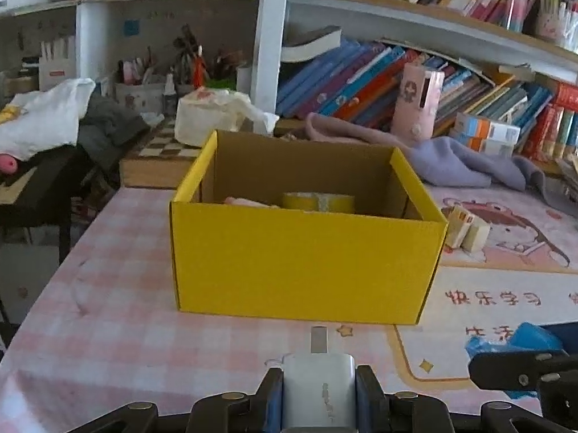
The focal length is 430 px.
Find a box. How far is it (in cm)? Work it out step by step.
Pixel: (266, 262)
Endpoints: (170, 219), (443, 239)
Apparent span = √((443 - 170)² + (239 - 219)²) = 274 px
Real span ≈ 23.6 cm
Depth = focal length × real span / apparent span = 430 × 23.6 / 274 = 37.0 cm
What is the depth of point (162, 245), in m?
0.483
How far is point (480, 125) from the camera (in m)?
0.821
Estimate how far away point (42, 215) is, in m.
0.537
